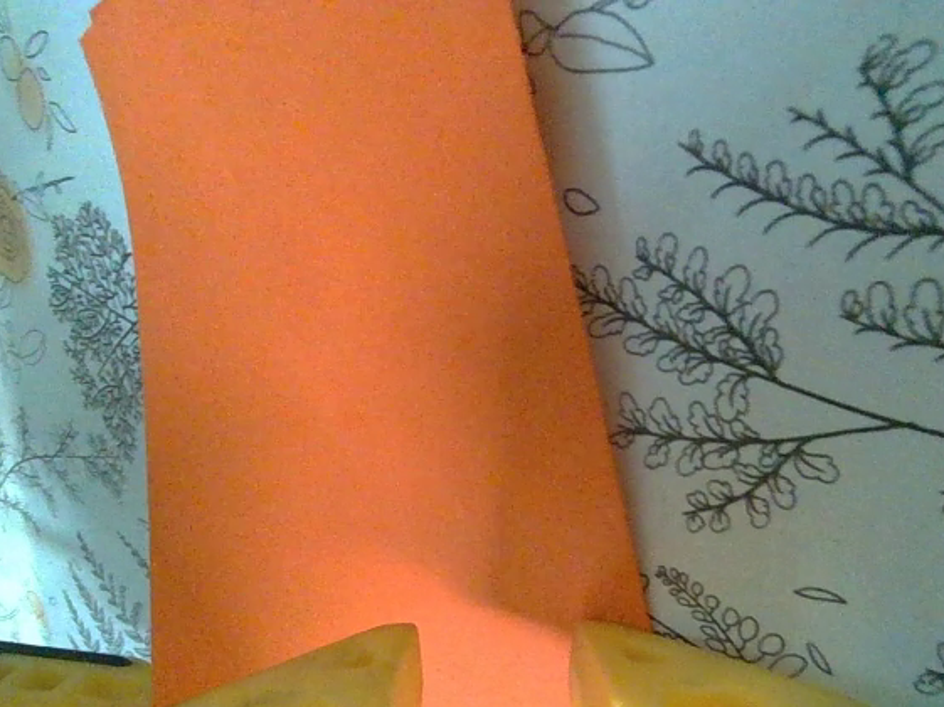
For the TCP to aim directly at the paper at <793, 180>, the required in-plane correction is 2.7 centimeters to the right and 6.5 centimeters up.
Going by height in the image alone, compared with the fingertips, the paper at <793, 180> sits higher.
